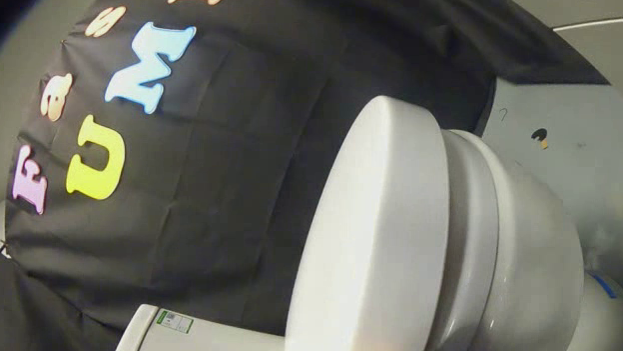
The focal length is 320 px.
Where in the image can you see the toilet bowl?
(529,284)

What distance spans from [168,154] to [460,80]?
3.685 feet

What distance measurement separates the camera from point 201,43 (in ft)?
3.53

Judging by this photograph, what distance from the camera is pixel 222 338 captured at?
0.50 metres

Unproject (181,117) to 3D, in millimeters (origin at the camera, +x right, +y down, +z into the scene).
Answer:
(-498, -254, 1096)

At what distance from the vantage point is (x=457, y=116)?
1.10 metres

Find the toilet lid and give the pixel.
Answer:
(365, 263)

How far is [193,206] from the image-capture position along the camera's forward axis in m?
1.11

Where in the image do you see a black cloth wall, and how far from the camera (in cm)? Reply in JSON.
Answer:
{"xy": [199, 193], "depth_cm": 110.7}

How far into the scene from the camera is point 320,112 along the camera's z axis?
43.22 inches

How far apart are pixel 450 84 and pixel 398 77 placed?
0.670ft

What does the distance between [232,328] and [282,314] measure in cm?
68.1

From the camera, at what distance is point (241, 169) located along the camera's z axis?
110.7cm

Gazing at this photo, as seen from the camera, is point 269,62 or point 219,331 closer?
point 219,331

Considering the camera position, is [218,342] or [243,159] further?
[243,159]

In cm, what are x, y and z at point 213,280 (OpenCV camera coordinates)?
(-39.8, 41.5, 111.9)

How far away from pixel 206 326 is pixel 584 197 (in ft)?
2.58

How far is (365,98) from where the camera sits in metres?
1.09

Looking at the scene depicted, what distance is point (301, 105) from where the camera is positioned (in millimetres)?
1095
